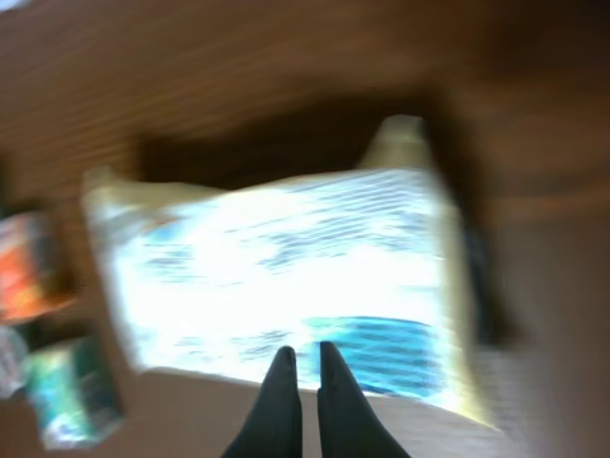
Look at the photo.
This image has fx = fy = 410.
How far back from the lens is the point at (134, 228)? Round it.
22 centimetres
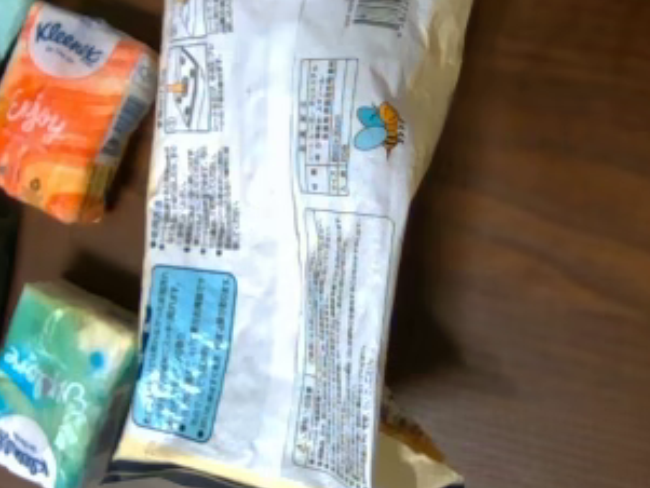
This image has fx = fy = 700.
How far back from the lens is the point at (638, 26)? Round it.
25 centimetres
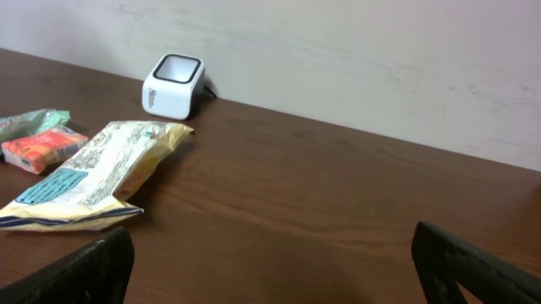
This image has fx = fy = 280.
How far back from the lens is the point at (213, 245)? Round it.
29 centimetres
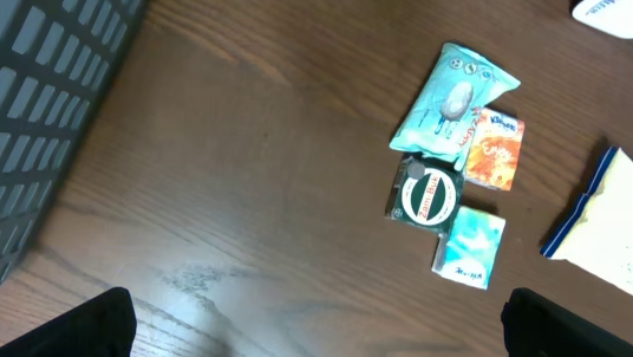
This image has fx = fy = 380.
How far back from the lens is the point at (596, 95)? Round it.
43 centimetres
